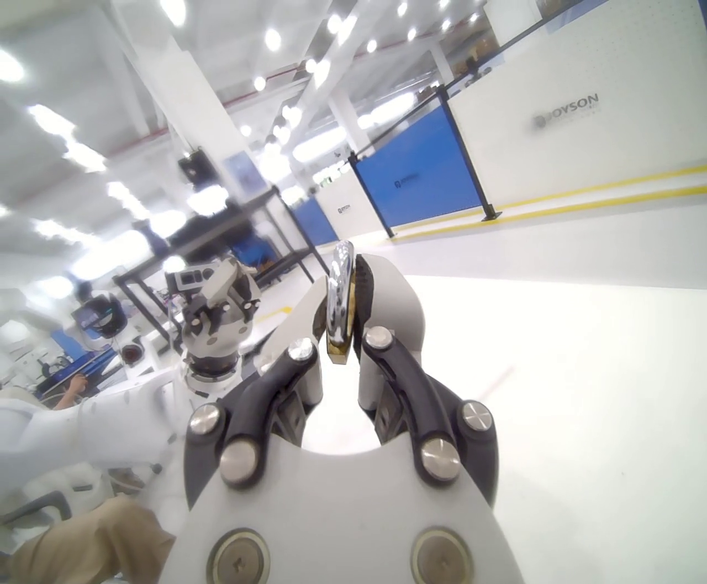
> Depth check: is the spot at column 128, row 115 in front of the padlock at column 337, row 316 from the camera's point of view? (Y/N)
N
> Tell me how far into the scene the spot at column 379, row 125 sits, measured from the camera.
513.9 cm
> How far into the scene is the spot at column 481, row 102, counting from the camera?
187.1 cm
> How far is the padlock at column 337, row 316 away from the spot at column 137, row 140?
470.5 cm
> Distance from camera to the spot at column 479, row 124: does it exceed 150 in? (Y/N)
N
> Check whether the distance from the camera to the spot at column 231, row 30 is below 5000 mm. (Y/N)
Y
